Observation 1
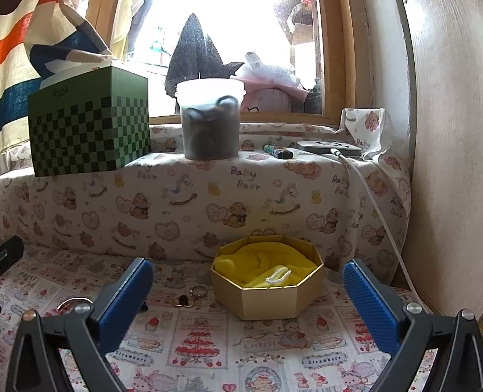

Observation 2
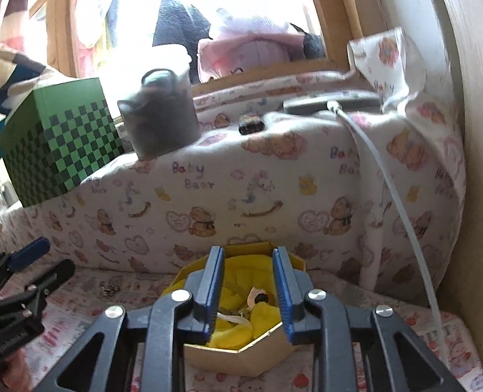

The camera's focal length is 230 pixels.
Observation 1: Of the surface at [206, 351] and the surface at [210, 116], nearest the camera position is the surface at [206, 351].
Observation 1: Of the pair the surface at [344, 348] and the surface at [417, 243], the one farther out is the surface at [417, 243].
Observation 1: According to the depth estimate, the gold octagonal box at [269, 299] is 187 millimeters from the camera.
